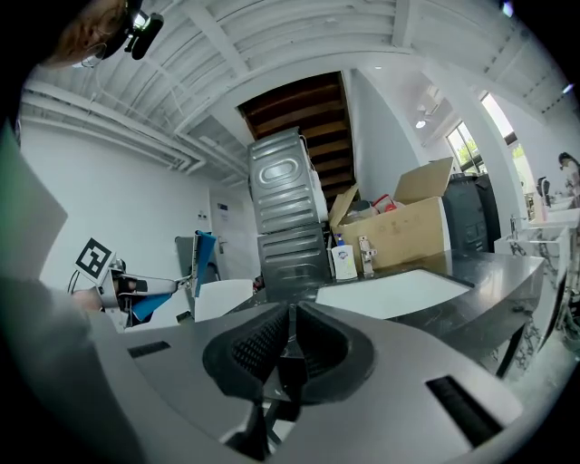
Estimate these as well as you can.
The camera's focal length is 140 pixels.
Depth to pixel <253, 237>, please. 3.67m
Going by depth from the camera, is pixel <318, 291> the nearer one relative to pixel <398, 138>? yes
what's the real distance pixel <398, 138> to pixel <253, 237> 3.56m
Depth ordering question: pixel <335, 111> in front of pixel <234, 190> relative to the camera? yes
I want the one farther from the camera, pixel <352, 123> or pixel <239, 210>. pixel <239, 210>
